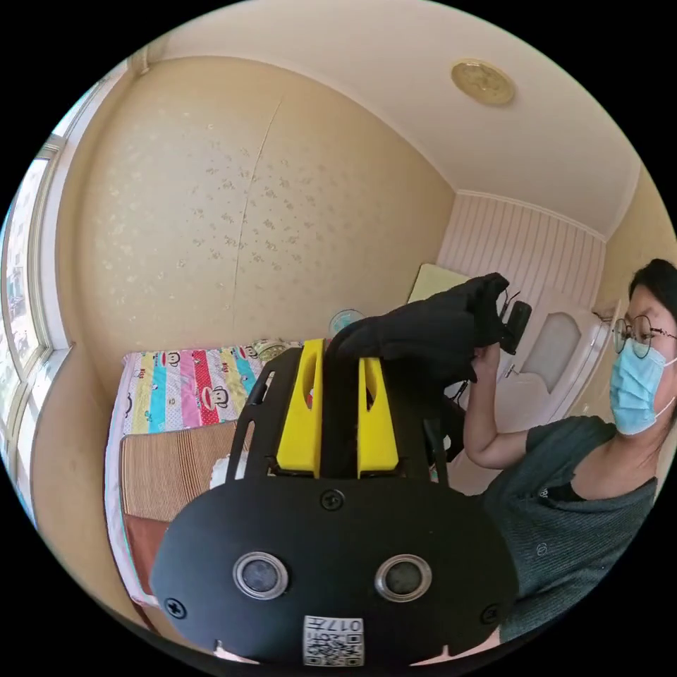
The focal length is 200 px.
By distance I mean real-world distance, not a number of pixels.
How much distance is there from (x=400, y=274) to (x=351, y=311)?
915 mm

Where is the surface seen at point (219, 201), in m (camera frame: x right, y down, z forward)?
(-0.881, -1.031, 1.026)

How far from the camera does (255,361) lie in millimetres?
1569

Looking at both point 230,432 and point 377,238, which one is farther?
point 377,238

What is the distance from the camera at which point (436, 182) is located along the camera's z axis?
1718 mm

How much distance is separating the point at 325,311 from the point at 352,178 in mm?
1300

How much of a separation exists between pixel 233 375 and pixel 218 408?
0.331 meters

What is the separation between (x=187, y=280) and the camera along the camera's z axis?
1.186m

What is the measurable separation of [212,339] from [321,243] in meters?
1.275

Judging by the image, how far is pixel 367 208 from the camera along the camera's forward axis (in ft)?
5.231

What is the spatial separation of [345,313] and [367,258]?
643 mm

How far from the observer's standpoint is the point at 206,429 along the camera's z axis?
923 millimetres

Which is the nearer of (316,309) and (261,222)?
(261,222)

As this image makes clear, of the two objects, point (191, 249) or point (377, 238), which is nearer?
point (191, 249)

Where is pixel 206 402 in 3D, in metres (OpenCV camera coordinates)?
(-0.877, 0.366, 1.073)

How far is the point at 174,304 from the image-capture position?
1201mm

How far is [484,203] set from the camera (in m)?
1.721

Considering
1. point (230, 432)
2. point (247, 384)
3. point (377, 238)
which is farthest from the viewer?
point (377, 238)

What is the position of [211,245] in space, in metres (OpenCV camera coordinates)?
(-0.970, -0.739, 1.170)

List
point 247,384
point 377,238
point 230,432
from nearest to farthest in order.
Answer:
point 230,432
point 247,384
point 377,238

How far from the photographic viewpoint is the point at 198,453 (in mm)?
787

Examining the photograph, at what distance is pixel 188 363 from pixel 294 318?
103.0 cm

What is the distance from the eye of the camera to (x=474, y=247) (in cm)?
199.8
